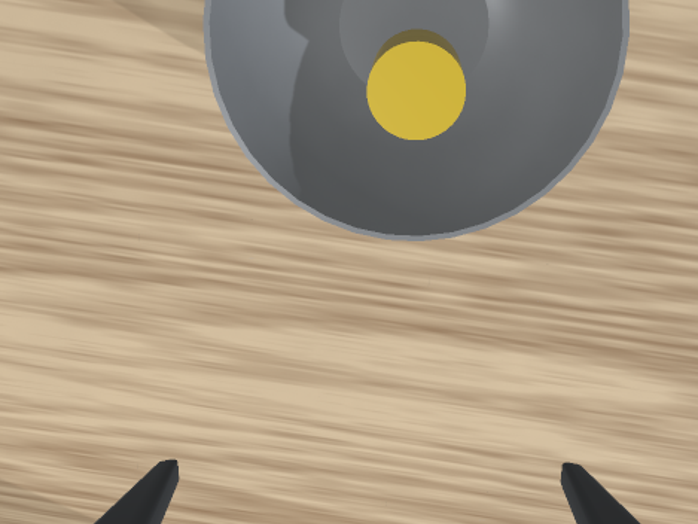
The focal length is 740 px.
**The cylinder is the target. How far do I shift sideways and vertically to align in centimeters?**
right: 2.2; up: 4.3

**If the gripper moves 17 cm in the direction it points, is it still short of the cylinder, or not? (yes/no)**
Yes

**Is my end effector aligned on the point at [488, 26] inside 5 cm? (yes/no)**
No

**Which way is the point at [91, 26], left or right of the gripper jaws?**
left

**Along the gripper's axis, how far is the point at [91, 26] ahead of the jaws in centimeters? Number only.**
32.3

